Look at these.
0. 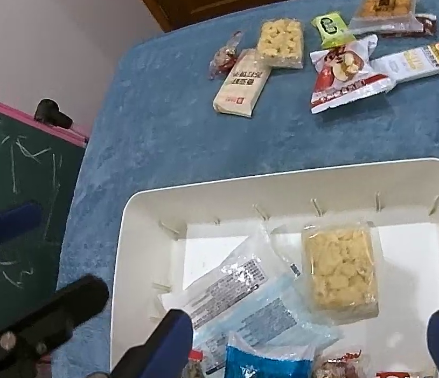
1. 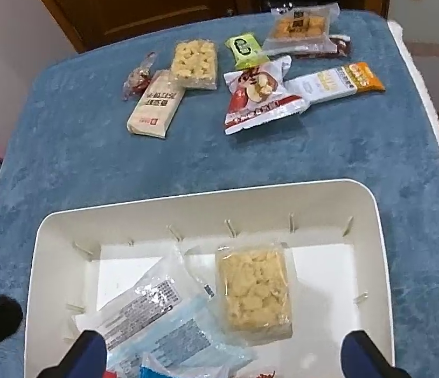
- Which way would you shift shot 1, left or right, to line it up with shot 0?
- Right.
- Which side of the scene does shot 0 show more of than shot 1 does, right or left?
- Left.
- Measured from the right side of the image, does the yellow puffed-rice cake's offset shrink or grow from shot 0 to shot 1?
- Grow.
